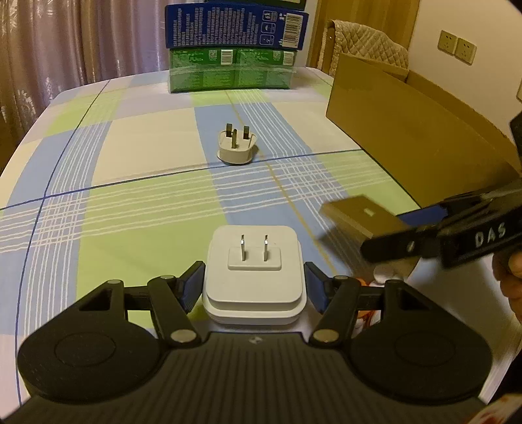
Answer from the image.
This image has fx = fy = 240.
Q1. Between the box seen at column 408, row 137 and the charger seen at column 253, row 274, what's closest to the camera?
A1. The nearer one is the charger.

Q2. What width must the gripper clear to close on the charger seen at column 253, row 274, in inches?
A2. I'd say 2.2 in.

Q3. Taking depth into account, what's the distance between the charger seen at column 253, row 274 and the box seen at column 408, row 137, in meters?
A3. The distance is about 0.271 m.

